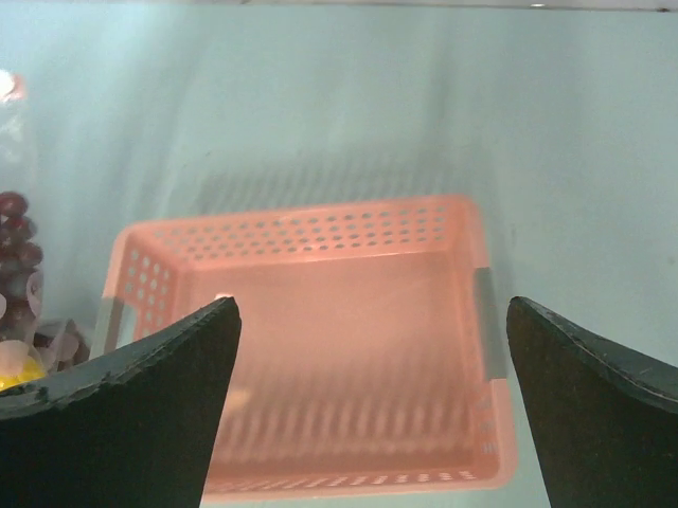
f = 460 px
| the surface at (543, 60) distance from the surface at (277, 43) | 12.7 inches |
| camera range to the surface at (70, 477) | 2.8 inches |
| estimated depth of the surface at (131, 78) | 23.4 inches |
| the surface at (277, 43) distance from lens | 22.8 inches |
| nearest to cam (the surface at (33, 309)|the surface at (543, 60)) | the surface at (33, 309) |
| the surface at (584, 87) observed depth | 18.8 inches |
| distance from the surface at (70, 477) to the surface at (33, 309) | 13.6 inches |
